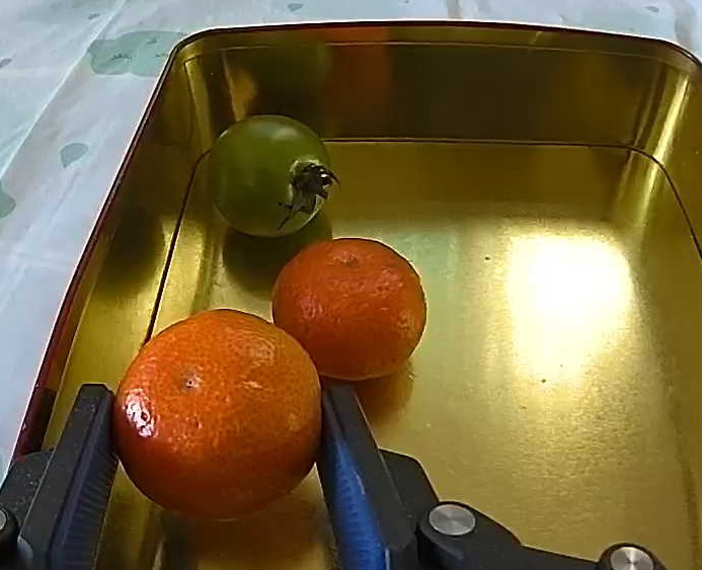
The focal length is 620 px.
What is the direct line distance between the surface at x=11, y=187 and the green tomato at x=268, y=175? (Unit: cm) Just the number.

11.2

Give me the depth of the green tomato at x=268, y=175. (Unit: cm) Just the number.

17.1

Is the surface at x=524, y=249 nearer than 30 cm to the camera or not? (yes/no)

Yes.

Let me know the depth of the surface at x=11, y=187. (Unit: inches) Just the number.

8.3

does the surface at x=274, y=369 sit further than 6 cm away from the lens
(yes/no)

Yes.

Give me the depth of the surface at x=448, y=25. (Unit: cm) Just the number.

18.2

